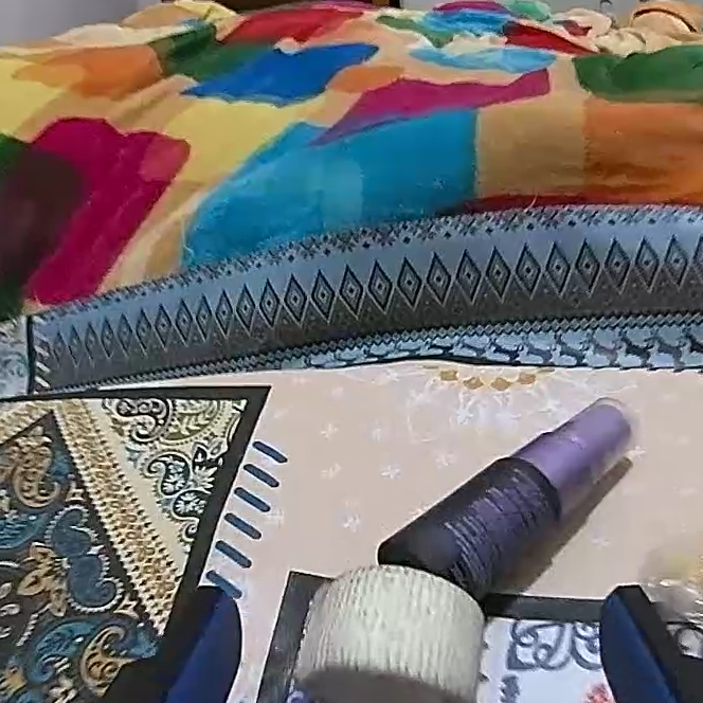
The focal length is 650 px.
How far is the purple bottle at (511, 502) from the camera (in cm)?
16.4
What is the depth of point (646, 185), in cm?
29.0
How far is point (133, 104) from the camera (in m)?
0.427
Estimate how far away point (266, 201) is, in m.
0.322
